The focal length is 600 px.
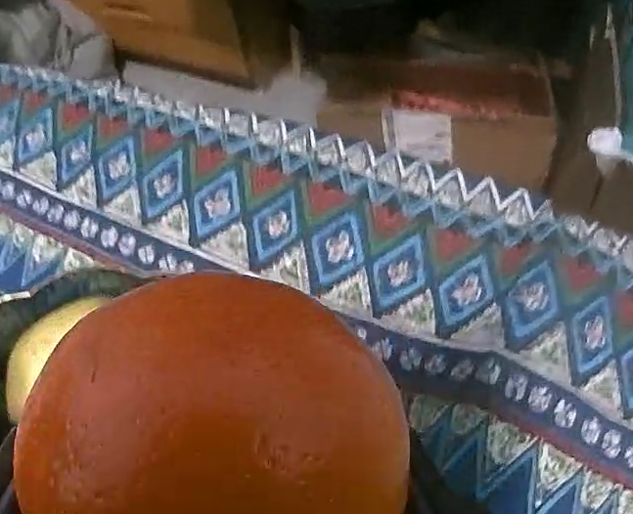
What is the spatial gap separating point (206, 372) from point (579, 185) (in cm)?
50.8

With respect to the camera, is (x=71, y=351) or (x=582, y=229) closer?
(x=71, y=351)

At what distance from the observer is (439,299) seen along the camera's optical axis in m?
0.29

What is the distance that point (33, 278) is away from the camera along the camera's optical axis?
333 millimetres

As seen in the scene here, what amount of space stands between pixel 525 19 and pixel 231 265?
49.8 centimetres

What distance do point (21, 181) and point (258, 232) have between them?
168 mm

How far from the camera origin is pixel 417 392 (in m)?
0.26

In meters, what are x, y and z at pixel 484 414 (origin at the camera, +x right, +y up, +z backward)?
(0.072, -0.064, -0.241)

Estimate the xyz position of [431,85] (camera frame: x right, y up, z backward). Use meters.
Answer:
(0.143, 0.205, -0.699)

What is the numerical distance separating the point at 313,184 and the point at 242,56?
537mm

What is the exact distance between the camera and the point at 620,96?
41.6cm

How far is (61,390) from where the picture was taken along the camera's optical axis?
0.259 ft

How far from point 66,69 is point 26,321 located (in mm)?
671

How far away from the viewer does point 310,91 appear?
0.87 metres

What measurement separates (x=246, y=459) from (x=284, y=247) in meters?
0.25

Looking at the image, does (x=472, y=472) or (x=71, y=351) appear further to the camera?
(x=472, y=472)

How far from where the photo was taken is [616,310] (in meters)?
0.27

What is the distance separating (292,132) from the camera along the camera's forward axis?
33.8cm

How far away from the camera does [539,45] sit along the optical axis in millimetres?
657

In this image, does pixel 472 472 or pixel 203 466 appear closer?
pixel 203 466

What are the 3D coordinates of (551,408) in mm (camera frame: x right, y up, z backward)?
(104, -64, -244)

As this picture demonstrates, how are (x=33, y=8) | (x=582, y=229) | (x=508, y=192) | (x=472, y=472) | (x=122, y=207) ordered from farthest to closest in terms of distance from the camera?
(x=33, y=8) → (x=122, y=207) → (x=508, y=192) → (x=582, y=229) → (x=472, y=472)

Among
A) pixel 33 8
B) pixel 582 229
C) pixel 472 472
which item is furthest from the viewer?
pixel 33 8
